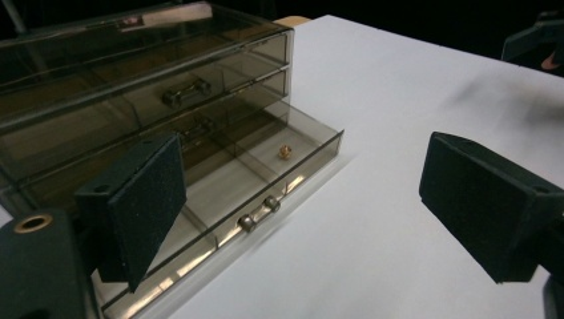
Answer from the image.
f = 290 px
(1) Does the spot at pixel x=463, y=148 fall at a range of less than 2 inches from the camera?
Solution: nope
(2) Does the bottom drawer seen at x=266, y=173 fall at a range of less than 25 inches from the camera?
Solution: yep
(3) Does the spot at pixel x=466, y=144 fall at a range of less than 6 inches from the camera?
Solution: yep
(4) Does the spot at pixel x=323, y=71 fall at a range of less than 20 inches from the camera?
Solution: yep
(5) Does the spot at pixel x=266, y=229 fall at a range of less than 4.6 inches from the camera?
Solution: nope
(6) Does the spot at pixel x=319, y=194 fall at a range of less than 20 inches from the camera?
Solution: yep
